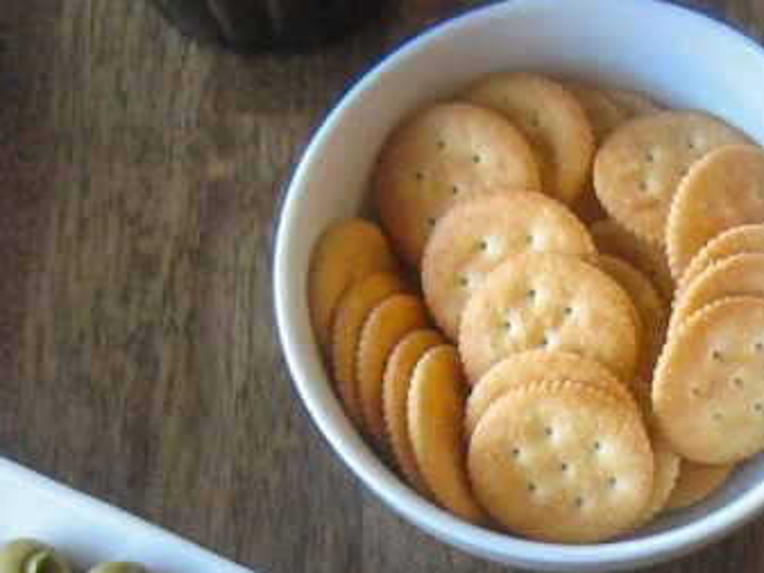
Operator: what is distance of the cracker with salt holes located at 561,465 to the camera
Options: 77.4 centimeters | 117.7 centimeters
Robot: 77.4 centimeters
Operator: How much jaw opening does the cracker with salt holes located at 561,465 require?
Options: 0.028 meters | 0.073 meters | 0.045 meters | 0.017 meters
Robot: 0.045 meters
